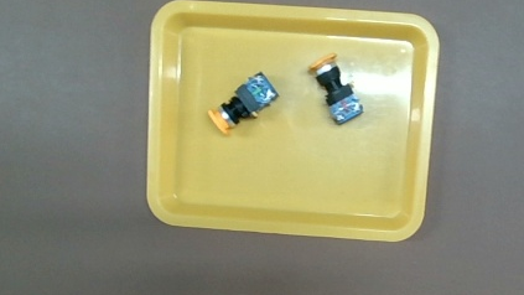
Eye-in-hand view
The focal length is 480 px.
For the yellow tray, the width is 0.328 metres.
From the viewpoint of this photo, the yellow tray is 0.594 metres away.
